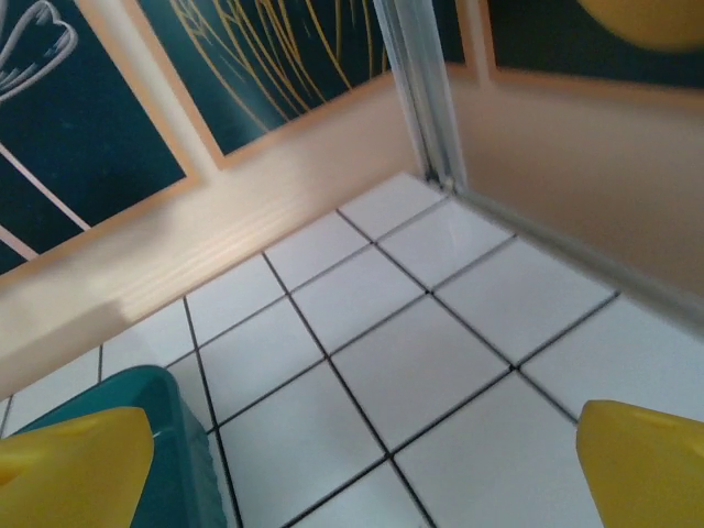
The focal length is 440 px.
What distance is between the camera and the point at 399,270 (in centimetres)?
39.7

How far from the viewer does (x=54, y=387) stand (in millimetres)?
437

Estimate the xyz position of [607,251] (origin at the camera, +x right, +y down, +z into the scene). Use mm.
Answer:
(227, -15, 383)

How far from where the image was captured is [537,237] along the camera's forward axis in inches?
15.26

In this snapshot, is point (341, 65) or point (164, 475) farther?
point (341, 65)

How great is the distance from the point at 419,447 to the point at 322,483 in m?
0.064

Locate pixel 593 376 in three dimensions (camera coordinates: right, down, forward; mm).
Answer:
(147, 66, 263)

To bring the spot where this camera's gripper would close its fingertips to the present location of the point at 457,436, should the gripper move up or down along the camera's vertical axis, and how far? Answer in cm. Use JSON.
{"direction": "down", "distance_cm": 6.7}

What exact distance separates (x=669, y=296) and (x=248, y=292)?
0.360 metres

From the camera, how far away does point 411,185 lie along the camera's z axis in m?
0.503

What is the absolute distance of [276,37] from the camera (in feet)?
1.372

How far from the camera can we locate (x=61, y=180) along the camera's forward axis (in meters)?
0.395

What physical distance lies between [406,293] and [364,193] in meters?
0.200

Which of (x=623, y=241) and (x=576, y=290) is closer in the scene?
(x=576, y=290)

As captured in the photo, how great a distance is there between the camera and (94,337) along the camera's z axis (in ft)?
1.550

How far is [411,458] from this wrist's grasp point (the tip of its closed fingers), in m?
0.191

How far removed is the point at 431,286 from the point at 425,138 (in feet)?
0.762

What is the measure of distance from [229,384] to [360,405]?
4.78 inches

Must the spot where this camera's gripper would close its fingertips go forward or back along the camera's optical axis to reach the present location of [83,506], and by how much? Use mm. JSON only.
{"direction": "back", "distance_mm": 21}

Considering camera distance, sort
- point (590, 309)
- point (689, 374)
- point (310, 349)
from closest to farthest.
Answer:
point (689, 374)
point (590, 309)
point (310, 349)

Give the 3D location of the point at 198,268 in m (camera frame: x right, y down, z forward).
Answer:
(-0.172, 0.000, 0.489)

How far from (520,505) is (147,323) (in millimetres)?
398

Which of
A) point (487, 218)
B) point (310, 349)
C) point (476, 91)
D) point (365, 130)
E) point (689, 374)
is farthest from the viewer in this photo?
point (365, 130)

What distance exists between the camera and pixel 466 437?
0.261 m

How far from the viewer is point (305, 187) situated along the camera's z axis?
50.0cm

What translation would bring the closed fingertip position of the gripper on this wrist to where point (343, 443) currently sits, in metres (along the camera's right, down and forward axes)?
(-0.007, 0.081, 0.192)
